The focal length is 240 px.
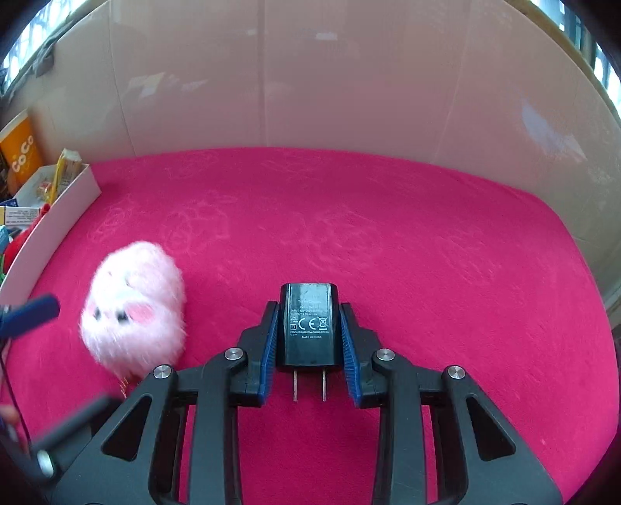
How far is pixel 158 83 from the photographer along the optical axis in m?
0.180

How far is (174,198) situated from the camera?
19.1 cm

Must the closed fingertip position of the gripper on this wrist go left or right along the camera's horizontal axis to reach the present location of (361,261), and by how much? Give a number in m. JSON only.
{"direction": "right", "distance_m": 0.034}

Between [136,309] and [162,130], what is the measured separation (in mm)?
254

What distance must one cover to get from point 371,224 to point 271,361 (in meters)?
0.126

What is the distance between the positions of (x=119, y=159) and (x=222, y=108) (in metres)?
0.192

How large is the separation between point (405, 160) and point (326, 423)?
262 mm

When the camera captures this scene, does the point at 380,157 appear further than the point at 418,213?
Yes

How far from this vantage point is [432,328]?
124 millimetres

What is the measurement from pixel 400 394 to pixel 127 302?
11.0 cm

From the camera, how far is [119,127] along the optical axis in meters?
0.214

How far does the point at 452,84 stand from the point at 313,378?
0.286m

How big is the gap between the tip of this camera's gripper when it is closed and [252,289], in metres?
0.038

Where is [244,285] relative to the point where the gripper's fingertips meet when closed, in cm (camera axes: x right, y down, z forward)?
(-3.9, -1.8, 1.1)

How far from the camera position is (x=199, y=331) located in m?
0.119

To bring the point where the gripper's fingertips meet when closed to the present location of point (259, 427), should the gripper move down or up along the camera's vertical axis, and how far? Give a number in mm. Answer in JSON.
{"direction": "down", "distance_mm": 45}

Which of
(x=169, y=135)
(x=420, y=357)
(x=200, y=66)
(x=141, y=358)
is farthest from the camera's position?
(x=169, y=135)

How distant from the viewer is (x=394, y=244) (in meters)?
0.163

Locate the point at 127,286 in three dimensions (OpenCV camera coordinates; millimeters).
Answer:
(-82, 15, 86)

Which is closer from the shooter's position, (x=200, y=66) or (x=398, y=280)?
(x=398, y=280)

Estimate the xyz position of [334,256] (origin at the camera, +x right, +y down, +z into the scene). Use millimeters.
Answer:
(18, 2, 155)

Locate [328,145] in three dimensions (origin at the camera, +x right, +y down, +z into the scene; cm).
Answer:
(2.3, -12.0, 24.6)

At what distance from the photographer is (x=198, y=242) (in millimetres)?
160

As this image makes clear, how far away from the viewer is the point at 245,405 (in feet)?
0.217

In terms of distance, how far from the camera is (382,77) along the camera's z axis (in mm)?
180

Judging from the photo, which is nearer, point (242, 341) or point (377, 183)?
point (242, 341)

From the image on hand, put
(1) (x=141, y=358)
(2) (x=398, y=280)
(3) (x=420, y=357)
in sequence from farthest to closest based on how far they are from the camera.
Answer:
1. (2) (x=398, y=280)
2. (3) (x=420, y=357)
3. (1) (x=141, y=358)
